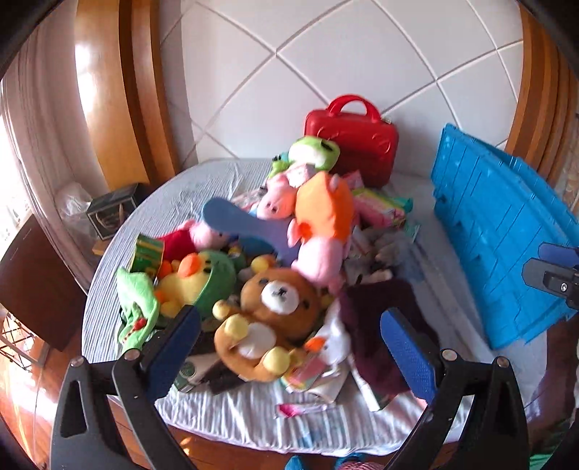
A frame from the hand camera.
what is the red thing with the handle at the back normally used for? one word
carrying
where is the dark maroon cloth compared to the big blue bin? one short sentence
the dark maroon cloth is to the left of the big blue bin.
Could you estimate how far the brown bear at pixel 275,315 is from the camera in centimetres? Round it. Leave out the unit.
28
From the camera, how far is the red case at pixel 353,139 in centimetres? Round it. Leave out the unit.
59
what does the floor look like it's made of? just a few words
brown wood
